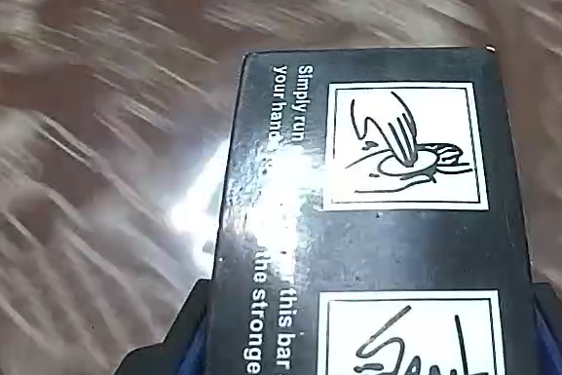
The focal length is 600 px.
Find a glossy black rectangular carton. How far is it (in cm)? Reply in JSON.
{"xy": [372, 301], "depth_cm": 10.6}
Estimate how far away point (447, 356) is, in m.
0.098
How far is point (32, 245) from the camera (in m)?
0.169
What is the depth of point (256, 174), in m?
0.124
